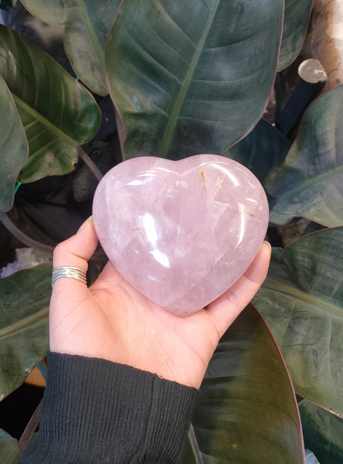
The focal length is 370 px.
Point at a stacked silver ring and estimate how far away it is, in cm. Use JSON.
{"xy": [68, 273], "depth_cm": 23.0}
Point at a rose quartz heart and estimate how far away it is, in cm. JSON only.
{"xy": [180, 226], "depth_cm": 22.7}
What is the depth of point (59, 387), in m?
0.211
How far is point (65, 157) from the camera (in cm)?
32.3
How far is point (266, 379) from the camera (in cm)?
24.8
